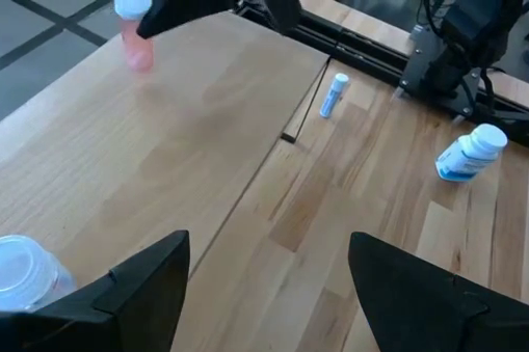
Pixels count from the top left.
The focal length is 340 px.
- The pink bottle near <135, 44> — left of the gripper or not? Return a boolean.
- true
